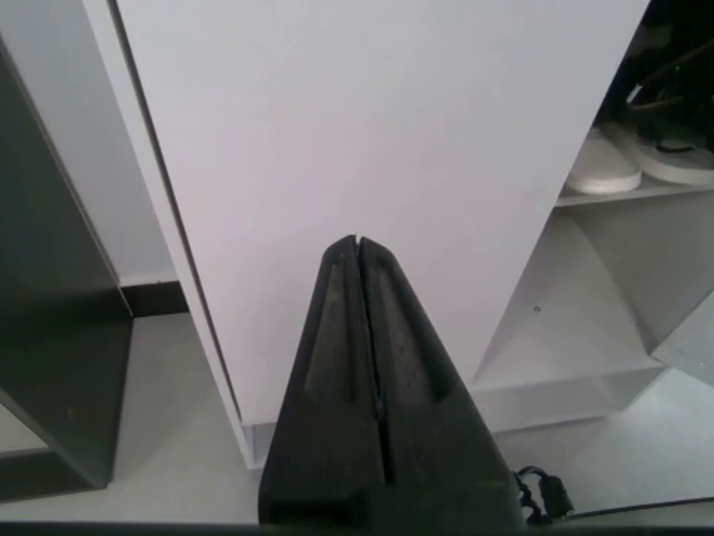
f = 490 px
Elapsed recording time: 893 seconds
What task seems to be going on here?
Possibly opening or closing a cabinet door

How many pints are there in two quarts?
Four pints

camera to the surface at [441, 58] longer than camera to the white slippers seen at [649, 157]?
No

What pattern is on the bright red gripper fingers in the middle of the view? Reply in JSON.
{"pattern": null, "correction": "The gripper fingers are black, not bright red, and have no printed pattern."}

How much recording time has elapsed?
893 seconds

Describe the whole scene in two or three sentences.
A black gripper with its fingers together points toward a plain white cabinet door. To the right, the cabinet is open, with white footwear on an upper shelf and an empty compartment beneath it. A dark grey piece of furniture stands on the left, and a black cable lies on the pale floor.

